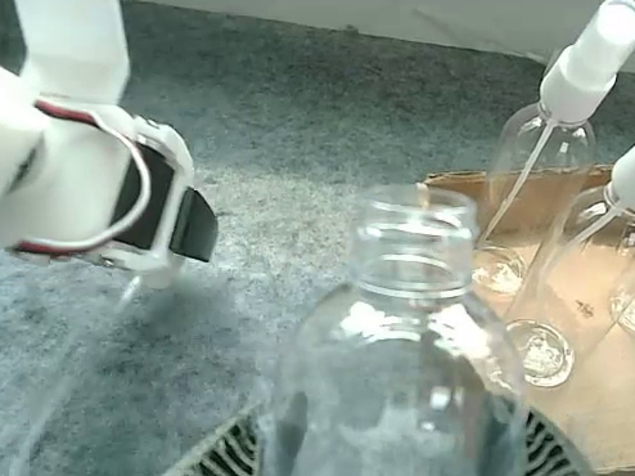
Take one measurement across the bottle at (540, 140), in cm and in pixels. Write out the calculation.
Physical span ≈ 3.9 cm
Opposite edges: (507, 123), (590, 167)
Span in pixels = sqrt((590 - 507)^2 + (167 - 123)^2) = 94 px
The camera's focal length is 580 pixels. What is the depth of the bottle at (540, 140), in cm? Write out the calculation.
Depth = focal length * physical span / span in pixels = 580 * 3.9 / 94 = 24.1 cm
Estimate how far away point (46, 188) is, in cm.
17.1
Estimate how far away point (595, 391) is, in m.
0.27
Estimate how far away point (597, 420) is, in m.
0.26
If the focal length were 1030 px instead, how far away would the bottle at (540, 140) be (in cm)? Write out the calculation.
Depth = focal length * physical span / span in pixels = 1030 * 3.9 / 94 = 42.7 cm
